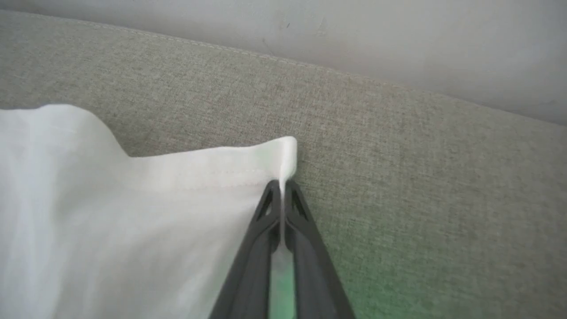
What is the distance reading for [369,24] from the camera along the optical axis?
0.557 feet

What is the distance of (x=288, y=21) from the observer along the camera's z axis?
189 millimetres

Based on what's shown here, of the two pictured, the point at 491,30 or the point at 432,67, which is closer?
the point at 491,30

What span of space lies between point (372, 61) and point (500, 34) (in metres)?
0.092

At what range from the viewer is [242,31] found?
21.3 centimetres

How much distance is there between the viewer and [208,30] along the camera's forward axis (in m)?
0.223

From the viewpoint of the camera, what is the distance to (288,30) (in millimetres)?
197

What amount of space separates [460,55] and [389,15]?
72 millimetres

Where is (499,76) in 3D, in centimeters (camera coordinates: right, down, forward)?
(18.9, -7.1, 18.0)

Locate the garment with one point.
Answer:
(133, 221)

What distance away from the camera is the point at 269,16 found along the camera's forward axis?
7.39 inches

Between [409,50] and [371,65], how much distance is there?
0.115ft

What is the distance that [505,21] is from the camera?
136 mm

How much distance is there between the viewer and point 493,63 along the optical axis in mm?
170

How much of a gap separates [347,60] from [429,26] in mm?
72

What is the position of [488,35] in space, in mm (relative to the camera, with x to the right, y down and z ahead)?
(149, -89, 149)
